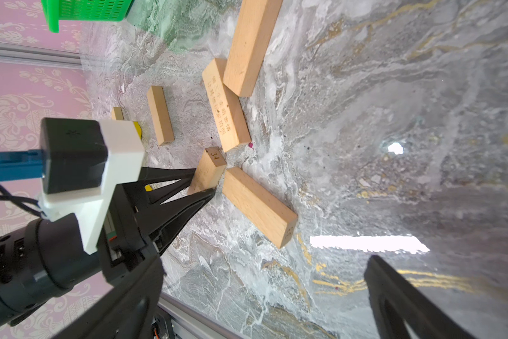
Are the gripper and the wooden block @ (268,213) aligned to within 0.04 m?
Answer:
yes
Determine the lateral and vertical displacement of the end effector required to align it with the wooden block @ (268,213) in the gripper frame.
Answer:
Aligning the claw with the wooden block @ (268,213) in the tool frame takes 0.5 cm to the right and 2.6 cm down.
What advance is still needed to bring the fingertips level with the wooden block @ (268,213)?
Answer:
Only counting the approach direction, the wooden block @ (268,213) is forward of the fingertip plane by 6.1 cm.
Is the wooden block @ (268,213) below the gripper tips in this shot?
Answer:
No.
